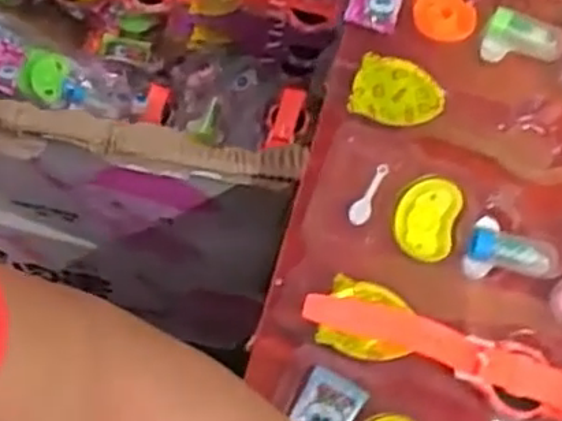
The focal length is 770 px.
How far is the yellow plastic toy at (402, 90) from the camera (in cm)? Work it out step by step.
Edges: (347, 97), (446, 97)
Actual span ~ 5.7 cm
Span in the image = 446 - 347 = 99 px
Distance = focal length * actual span / span in the image = 770 * 5.7 / 99 = 44.3 cm
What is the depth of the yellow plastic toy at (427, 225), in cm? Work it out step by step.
Edges: (428, 176), (428, 264)
Actual span ~ 4.9 cm
Span in the image = 264 - 176 = 88 px
Distance = focal length * actual span / span in the image = 770 * 4.9 / 88 = 42.9 cm
